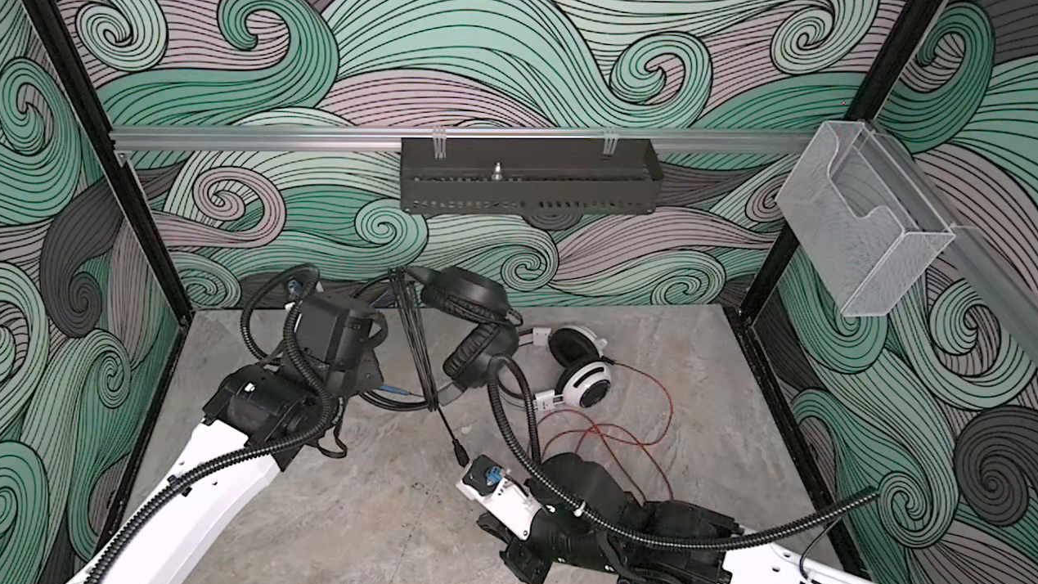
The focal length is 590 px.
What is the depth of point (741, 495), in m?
0.979
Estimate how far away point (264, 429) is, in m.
0.470
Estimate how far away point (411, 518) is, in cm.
94.6
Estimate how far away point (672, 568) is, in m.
0.488
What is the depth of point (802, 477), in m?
1.005
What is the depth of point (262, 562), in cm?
90.1
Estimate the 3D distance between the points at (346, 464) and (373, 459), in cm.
4.8
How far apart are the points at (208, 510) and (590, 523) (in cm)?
30.7
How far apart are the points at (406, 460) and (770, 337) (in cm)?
79.5
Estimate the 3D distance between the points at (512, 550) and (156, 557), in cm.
34.0
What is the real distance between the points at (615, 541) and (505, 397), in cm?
57.0
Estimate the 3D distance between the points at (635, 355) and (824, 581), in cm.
75.1
